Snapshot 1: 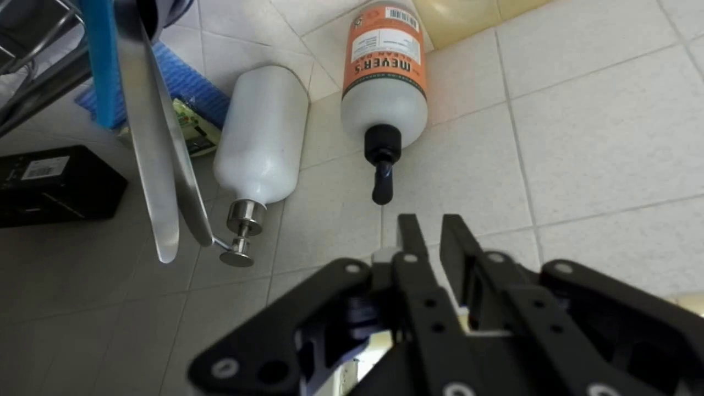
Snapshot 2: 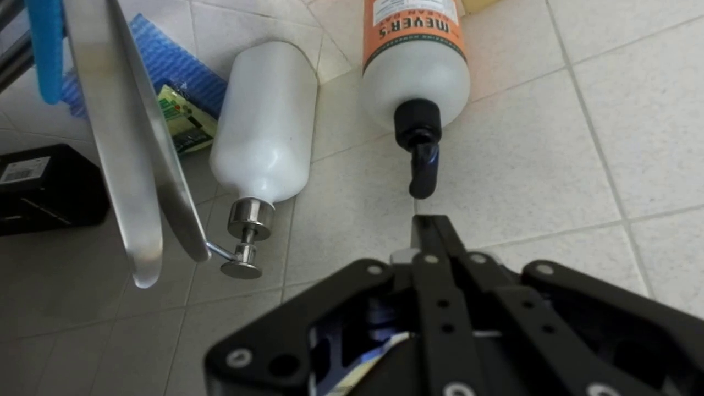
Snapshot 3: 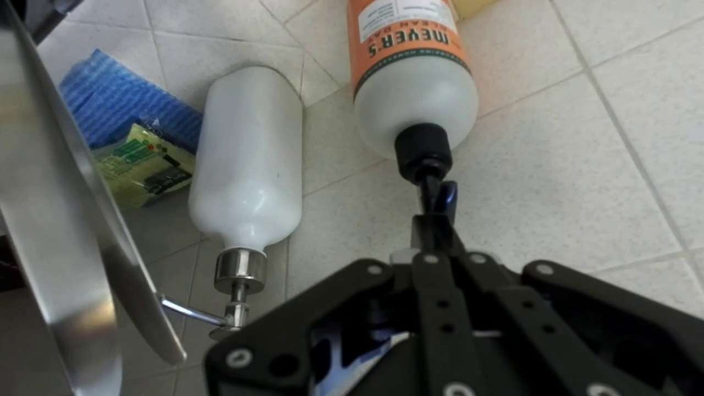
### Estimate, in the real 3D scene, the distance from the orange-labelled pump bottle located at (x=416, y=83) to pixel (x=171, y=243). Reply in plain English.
I'd say 12.0 inches.

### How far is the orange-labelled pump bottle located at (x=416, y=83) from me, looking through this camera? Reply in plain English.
Close to 7.7 inches.

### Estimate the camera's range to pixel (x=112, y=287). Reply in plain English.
5.2 inches or so.

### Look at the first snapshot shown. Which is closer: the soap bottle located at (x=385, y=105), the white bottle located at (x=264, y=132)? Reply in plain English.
The soap bottle is nearer the lens.

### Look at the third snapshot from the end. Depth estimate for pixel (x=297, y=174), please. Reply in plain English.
15.2 inches.

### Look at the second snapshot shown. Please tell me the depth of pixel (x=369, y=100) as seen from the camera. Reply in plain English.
About 9.8 inches.

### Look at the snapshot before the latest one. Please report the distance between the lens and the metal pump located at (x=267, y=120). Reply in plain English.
About 11.8 inches.

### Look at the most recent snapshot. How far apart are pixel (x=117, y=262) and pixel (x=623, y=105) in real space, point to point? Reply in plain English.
Somewhere around 9.1 inches.

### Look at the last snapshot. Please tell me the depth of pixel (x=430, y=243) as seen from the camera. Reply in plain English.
Looks like 5.6 inches.

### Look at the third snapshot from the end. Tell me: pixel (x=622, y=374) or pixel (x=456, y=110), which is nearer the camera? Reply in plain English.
Pixel (x=622, y=374) sits closer.

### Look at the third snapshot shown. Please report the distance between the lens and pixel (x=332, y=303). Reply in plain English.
About 4.1 inches from the camera.

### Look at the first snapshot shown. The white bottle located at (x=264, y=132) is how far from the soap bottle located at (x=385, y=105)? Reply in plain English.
Just about 4.9 inches.

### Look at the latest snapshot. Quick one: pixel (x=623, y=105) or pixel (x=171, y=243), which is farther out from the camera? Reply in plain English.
Farther: pixel (x=171, y=243)

